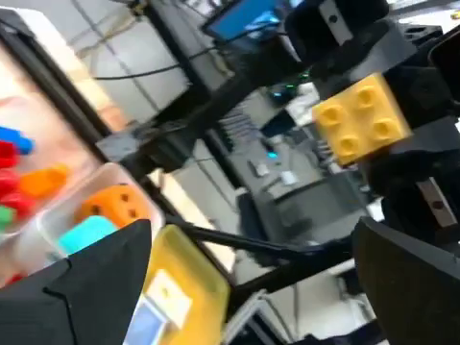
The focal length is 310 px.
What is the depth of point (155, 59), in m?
3.31
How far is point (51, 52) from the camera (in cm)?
65.2
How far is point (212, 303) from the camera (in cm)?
60.3
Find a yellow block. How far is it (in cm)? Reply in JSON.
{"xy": [359, 115], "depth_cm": 13.3}
